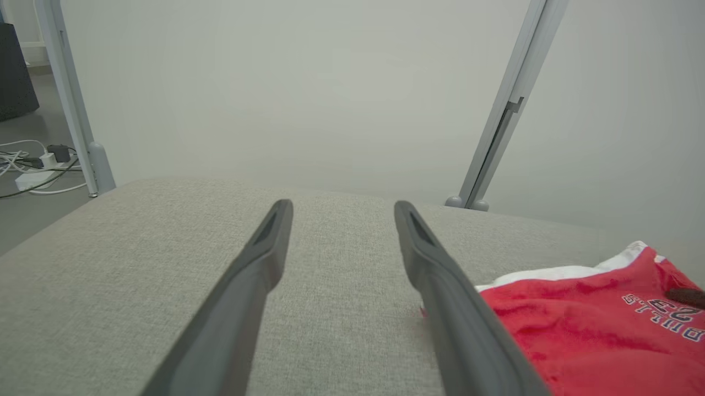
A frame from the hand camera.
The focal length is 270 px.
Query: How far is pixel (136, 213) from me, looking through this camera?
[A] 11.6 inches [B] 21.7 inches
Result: A
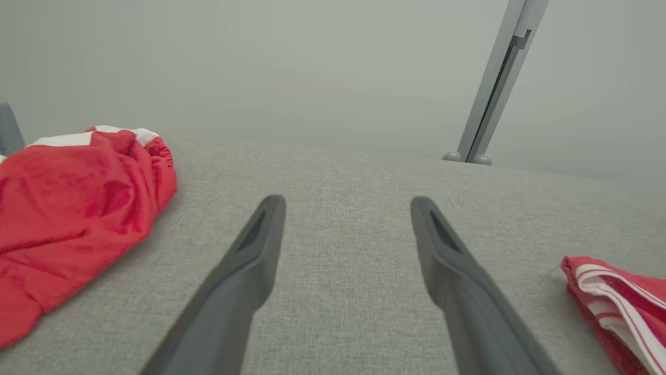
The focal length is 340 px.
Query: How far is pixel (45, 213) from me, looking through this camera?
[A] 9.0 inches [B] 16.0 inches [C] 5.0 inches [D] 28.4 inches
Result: A
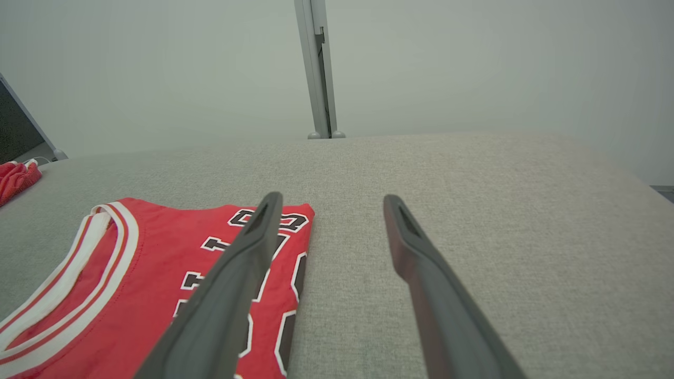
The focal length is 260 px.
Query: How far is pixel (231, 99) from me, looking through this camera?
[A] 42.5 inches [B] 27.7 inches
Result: B
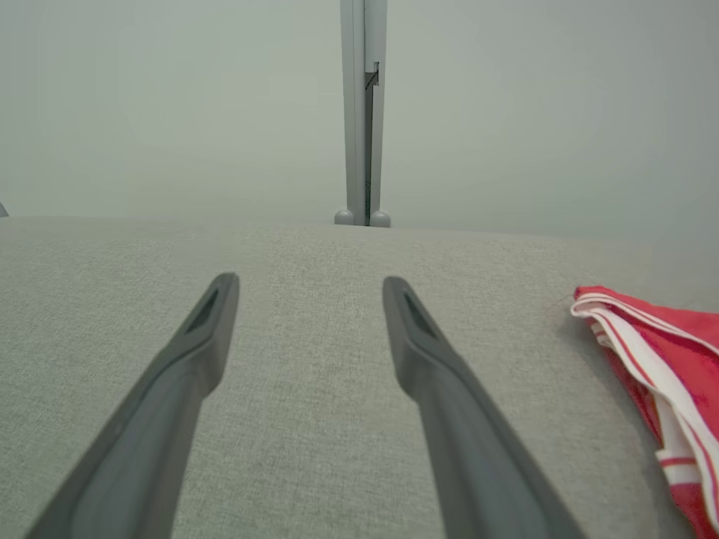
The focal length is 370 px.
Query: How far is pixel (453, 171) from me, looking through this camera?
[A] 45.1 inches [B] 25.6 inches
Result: B
